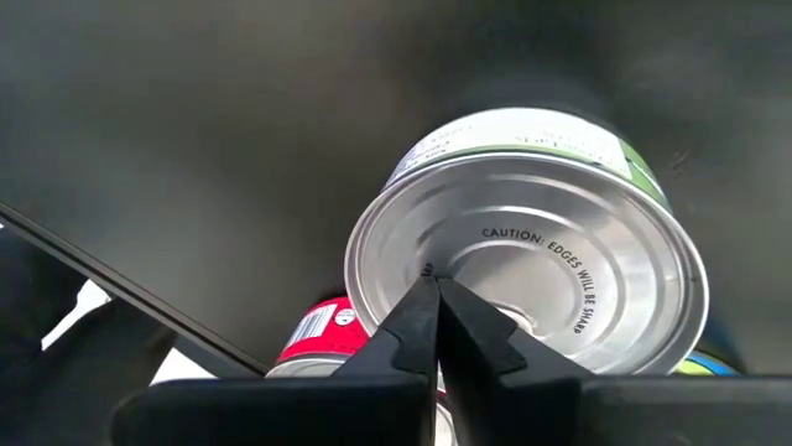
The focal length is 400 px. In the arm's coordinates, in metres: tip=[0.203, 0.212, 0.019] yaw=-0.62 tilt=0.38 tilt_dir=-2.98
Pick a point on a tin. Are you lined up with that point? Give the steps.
Tin: at (521, 208)
Going straight down, the gripper lands at: (459, 226)
Error right in the picture ≈ 0.017 m
Error up in the picture ≈ 0.026 m
Picture right, in the arm's axes = (cos(yaw), sin(yaw)) = (cos(-0.62), sin(-0.62)) = (0.814, -0.581)
Picture up, in the arm's axes = (-sin(yaw), cos(yaw)) = (0.581, 0.814)
Move = error right × picture right + error up × picture up = 0.017 × (0.814, -0.581) + 0.026 × (0.581, 0.814) = (0.029, 0.011) m
Target = tip + move = (0.203, 0.212) + (0.029, 0.011) = (0.232, 0.223) m
Length of the move = √(0.029² + 0.011²) = 0.031 m
Lined up (within 0.02 m)? 0.031 ≥ 0.02, so no
